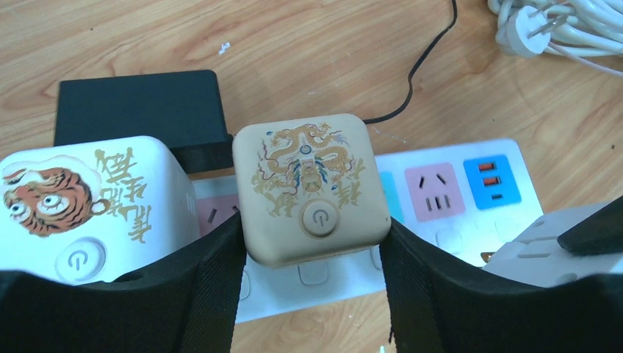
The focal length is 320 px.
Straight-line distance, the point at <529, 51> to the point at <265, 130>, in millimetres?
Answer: Around 204 millimetres.
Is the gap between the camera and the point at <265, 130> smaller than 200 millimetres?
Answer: Yes.
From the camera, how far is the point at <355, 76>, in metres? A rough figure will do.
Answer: Around 0.23 metres.
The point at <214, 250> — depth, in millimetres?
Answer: Around 98 millimetres.
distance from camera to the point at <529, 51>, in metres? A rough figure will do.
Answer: Around 0.22 metres.
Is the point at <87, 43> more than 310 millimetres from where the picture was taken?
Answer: No.
